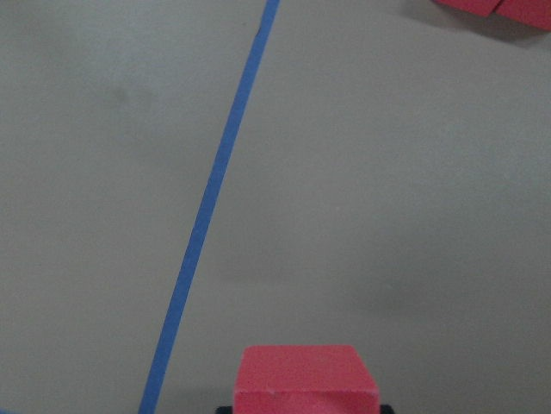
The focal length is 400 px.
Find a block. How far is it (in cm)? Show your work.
Pixel: (281, 379)
Edges: (237, 379), (373, 379)
Apparent size = 373 - 237 = 136 px
Real size ~ 5.1 cm
Depth = focal length * real size / apparent size = 400 * 5.1 / 136 = 15.0 cm
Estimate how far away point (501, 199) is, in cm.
29.9
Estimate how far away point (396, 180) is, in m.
0.299
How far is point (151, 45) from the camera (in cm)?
31.5
